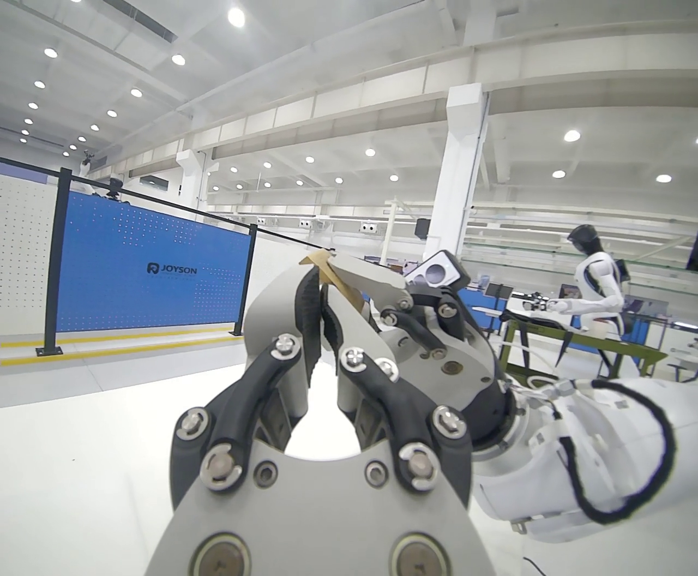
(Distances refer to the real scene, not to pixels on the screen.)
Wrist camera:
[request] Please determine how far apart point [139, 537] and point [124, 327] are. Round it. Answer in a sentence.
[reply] Taking depth into account, point [139, 537] and point [124, 327] are 2.2 m apart.
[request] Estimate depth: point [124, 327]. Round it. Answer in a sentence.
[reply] The distance from the camera to point [124, 327] is 1.9 m.
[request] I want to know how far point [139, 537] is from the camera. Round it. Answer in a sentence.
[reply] The z-distance from the camera to point [139, 537] is 0.2 m.
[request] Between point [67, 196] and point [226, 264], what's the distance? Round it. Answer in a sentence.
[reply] The vector from point [67, 196] to point [226, 264] has a length of 1.2 m.
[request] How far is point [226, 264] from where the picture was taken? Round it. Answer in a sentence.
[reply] Point [226, 264] is at a depth of 2.5 m.
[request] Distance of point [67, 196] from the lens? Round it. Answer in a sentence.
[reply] Looking through the camera, point [67, 196] is about 1.5 m away.
